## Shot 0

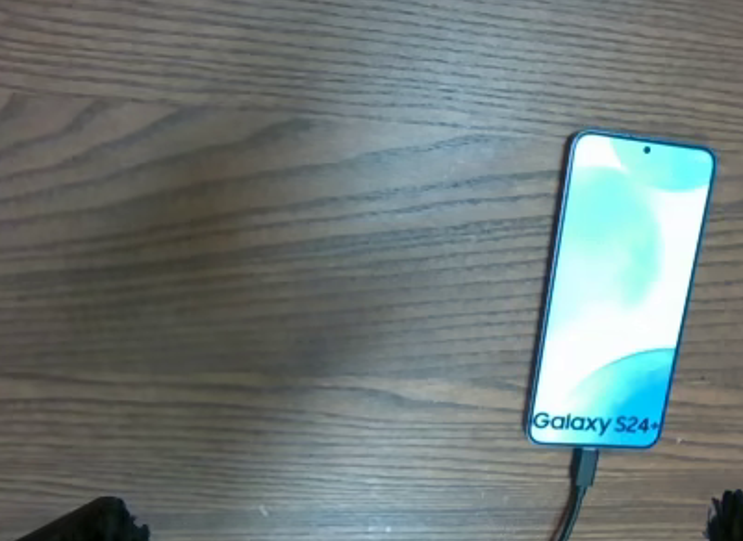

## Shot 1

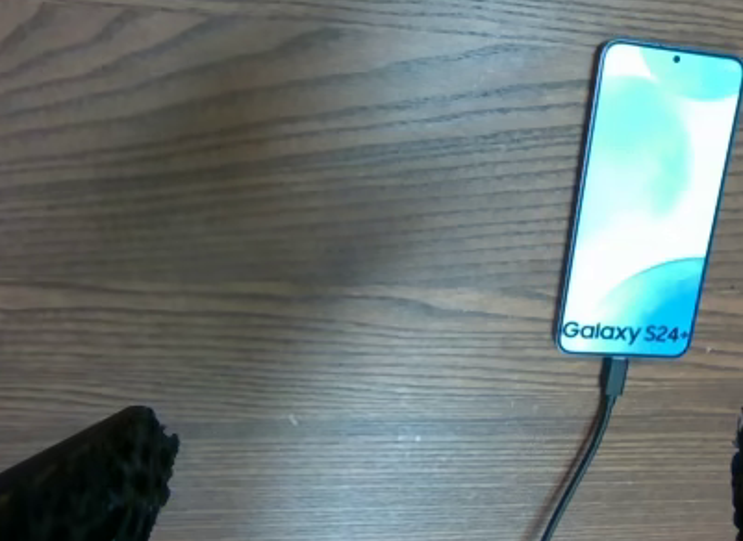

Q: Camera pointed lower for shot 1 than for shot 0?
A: yes
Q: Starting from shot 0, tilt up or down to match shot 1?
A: down
